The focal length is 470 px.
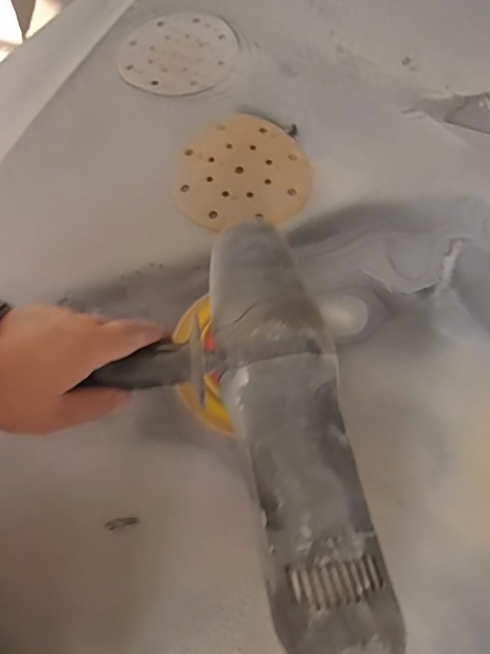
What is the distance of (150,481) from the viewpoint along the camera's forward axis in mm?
385

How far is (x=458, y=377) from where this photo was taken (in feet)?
1.391

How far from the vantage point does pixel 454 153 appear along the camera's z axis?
512mm

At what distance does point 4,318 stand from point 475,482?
0.374 m

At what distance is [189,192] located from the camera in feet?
1.576

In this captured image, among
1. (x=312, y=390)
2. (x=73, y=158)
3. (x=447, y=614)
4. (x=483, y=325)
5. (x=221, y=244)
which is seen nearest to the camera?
(x=312, y=390)

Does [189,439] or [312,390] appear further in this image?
[189,439]

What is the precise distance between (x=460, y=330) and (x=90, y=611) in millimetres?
397

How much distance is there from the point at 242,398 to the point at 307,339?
5.4cm

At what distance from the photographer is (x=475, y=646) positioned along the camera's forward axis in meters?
0.362

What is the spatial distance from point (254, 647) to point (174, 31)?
2.141ft

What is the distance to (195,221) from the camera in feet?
1.533

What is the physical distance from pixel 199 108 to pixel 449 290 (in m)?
0.330

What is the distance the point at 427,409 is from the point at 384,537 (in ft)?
0.364

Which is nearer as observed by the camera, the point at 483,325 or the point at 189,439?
the point at 189,439

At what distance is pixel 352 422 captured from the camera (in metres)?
0.403

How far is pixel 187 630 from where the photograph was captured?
1.150ft

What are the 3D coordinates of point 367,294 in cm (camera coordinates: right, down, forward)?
(11.0, -3.0, 44.7)

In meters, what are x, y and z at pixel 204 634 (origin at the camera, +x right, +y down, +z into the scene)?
(-0.031, 0.235, 0.350)

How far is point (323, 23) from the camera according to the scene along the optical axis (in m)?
0.583

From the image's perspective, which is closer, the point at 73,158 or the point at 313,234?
the point at 313,234

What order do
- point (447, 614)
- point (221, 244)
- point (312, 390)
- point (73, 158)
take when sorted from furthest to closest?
point (73, 158), point (447, 614), point (221, 244), point (312, 390)

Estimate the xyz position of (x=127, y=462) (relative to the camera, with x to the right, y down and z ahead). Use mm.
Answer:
(-102, 118, 393)
